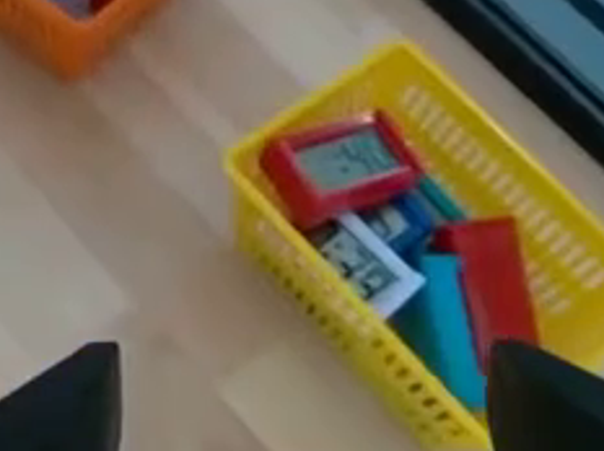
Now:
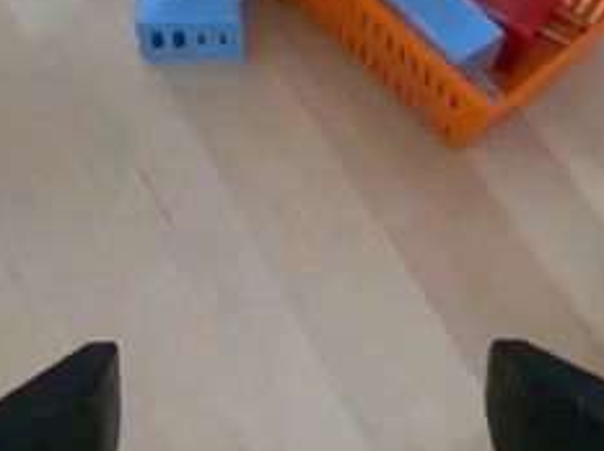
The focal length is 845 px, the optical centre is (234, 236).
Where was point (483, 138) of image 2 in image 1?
[92, 72]
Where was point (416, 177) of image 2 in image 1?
[36, 110]
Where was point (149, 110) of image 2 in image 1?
out of view
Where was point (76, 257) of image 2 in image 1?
out of view
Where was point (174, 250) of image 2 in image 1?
out of view
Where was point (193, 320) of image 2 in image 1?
out of view
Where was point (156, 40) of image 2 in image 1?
out of view
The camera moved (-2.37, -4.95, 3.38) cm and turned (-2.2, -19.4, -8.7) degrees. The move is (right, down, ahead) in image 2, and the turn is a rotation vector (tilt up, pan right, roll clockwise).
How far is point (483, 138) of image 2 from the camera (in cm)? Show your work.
Same point in image 1: (92, 72)
Lens distortion: small
Corrected for the turn = (92, 72) rotated by (2.2, 19.4, 8.7) degrees = (409, 39)
Parallax in y = 39 - 138 = -99 px
Pixels from centre = 39 - 236 = -197 px
Depth = (focal length · move down - pixels from centre · move ahead) / parallax = (845 · (-4.95) - (-197) · 3.38) / (-99) = (-4182.75 - (-665.86)) / (-99) = -3516.89 / (-99) = 35.5 cm
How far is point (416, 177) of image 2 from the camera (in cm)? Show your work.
Same point in image 1: (36, 110)
Lens distortion: small
Corrected for the turn = (36, 110) rotated by (2.2, 19.4, 8.7) degrees = (348, 72)
Parallax in y = 72 - 177 = -105 px
Pixels from centre = 72 - 236 = -164 px
Depth = (focal length · move down - pixels from centre · move ahead) / parallax = (845 · (-4.95) - (-164) · 3.38) / (-105) = (-4182.75 - (-554.32)) / (-105) = -3628.43 / (-105) = 34.6 cm
